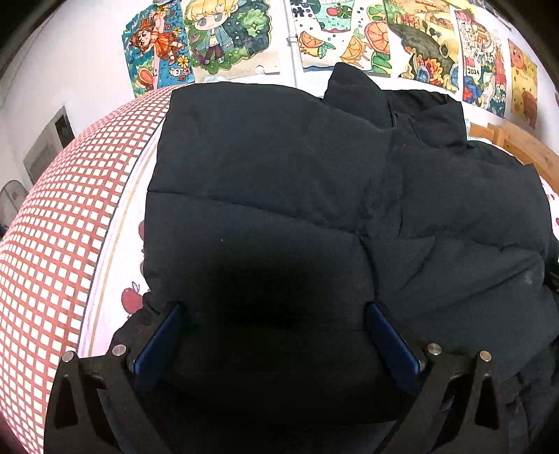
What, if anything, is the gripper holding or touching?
The gripper is touching a large piece of black padded fabric that resembles a garment.
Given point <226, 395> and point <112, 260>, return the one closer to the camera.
Point <226, 395>.
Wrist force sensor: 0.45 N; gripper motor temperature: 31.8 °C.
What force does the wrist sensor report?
The wrist sensor reports a force of 0.45 N.
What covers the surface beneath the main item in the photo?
Fabric with a red and white checked pattern
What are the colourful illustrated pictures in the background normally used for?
They are normally used for decoration.
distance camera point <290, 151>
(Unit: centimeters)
Around 12.9 cm.
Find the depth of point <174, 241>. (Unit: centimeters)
Around 10.8 cm.
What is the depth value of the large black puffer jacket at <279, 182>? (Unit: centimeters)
Around 12.3 cm.
